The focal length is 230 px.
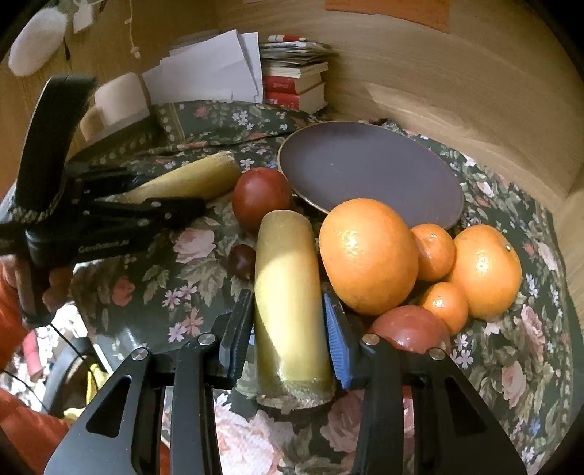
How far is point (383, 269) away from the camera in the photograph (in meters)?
0.090

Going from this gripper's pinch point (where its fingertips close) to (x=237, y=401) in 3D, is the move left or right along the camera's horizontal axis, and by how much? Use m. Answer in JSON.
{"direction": "left", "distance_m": 0.026}

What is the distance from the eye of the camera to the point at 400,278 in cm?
9.0

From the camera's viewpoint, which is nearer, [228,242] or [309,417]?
[309,417]

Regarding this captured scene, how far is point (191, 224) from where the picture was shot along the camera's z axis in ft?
0.557

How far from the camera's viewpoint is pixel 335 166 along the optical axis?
0.720 ft

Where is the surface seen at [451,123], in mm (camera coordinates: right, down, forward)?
(270, -192, 255)

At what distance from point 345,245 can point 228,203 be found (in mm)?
126

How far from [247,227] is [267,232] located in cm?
3.4

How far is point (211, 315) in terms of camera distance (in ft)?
0.403

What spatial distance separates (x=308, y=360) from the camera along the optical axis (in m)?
0.082

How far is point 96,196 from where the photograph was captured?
0.138 m

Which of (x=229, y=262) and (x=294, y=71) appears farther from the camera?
(x=294, y=71)

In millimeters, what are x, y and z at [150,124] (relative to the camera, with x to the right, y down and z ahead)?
(-226, -196, 287)

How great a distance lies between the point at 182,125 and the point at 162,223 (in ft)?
0.820

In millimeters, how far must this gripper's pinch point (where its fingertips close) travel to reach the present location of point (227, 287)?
40

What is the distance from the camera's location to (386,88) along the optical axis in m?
0.285

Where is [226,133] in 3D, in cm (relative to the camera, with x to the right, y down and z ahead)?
(-8.4, -15.3, 28.4)

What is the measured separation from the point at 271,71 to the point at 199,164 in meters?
0.233

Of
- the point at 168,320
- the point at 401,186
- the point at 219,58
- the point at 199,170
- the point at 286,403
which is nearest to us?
the point at 286,403

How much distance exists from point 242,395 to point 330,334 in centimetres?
5.8

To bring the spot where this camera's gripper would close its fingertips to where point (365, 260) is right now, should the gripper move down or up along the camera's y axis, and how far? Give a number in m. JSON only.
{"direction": "up", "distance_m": 0.028}

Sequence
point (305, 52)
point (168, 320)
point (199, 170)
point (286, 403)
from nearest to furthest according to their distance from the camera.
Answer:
point (286, 403) < point (168, 320) < point (199, 170) < point (305, 52)

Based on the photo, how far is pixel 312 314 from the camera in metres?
0.098

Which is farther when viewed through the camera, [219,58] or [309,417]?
[219,58]

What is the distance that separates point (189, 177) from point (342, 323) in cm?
15.6

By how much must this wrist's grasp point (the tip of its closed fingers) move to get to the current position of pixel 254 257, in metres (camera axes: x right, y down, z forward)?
(-0.021, -0.027, 0.012)
